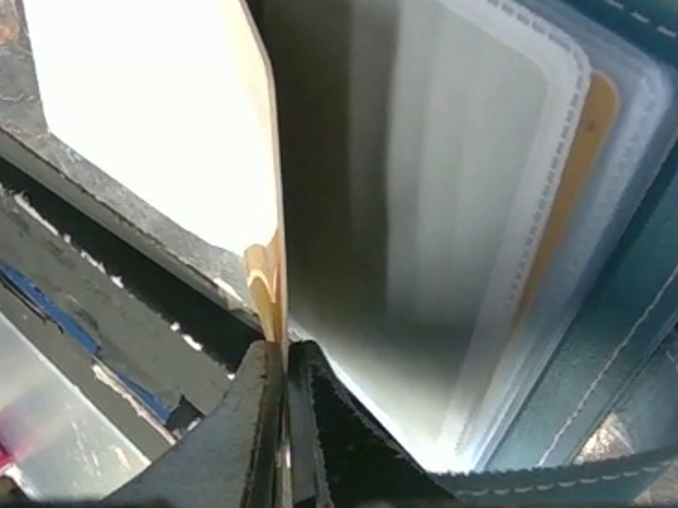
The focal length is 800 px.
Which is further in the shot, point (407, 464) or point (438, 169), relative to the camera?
point (438, 169)

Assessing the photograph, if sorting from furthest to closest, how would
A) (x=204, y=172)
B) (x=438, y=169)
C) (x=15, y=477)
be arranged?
(x=15, y=477) > (x=204, y=172) > (x=438, y=169)

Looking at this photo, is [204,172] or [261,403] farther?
[204,172]

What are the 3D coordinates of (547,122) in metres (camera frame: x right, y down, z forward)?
(0.024, -0.015, 0.095)

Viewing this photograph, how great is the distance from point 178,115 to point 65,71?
0.04 metres

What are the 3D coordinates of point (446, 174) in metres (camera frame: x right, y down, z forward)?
(0.015, -0.011, 0.111)

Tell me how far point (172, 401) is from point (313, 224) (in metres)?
0.17

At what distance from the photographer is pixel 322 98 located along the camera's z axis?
0.12 metres

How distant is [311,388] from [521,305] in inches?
1.26

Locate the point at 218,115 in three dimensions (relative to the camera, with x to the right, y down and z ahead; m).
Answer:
(-0.022, -0.025, 0.143)

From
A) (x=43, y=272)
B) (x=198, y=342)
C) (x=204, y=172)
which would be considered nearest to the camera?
(x=204, y=172)

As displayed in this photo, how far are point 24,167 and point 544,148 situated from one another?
0.25 meters

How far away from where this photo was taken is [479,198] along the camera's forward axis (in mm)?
110

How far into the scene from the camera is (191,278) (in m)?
0.23

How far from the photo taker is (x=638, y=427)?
0.12 meters

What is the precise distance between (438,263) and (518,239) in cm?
1.7

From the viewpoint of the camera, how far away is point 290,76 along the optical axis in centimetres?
12.6

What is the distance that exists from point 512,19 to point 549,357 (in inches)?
1.97

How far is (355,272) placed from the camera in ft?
0.45

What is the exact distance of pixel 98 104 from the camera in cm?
17.3

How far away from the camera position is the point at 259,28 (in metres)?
0.12

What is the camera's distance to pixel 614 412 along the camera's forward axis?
0.12 m

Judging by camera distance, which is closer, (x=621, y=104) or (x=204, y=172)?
(x=621, y=104)
